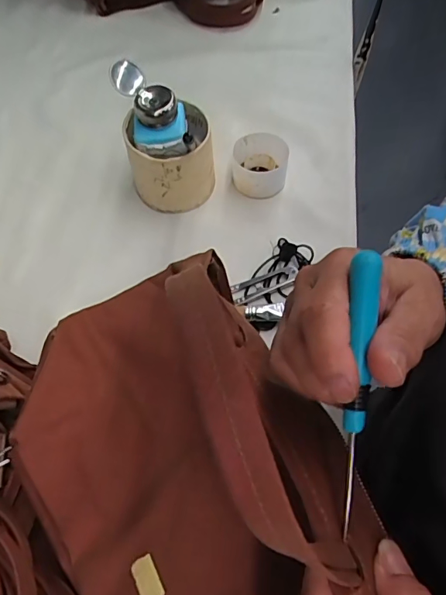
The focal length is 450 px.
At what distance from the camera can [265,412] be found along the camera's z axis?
235 mm

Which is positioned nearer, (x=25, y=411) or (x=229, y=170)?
(x=25, y=411)

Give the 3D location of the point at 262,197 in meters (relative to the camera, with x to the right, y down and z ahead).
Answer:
(0.044, -0.109, 0.493)

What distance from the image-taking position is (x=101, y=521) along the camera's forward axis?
11.83 inches

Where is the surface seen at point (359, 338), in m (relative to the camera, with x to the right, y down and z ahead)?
(0.058, 0.017, 0.189)

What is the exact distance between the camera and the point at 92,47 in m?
0.629

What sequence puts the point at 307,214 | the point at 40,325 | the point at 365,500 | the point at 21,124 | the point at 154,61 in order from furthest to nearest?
the point at 154,61 > the point at 21,124 > the point at 307,214 > the point at 40,325 > the point at 365,500

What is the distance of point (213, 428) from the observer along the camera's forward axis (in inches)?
5.55

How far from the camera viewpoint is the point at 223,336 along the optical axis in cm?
14.9

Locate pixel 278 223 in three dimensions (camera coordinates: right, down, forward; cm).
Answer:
(5.8, -7.8, 47.2)

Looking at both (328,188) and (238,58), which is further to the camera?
(238,58)

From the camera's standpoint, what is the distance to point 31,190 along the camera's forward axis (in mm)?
499

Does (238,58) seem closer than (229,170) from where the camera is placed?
No

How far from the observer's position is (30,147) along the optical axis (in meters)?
0.523

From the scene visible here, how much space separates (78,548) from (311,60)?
0.612 metres

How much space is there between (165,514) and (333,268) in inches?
7.97

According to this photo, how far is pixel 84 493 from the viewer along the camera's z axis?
0.301 metres

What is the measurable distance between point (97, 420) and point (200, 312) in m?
0.187

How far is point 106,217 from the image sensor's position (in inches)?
18.73

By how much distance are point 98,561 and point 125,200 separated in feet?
1.115

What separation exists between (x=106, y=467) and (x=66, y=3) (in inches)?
25.61

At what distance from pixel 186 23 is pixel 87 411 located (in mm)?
551

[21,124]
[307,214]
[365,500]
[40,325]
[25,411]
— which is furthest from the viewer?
[21,124]
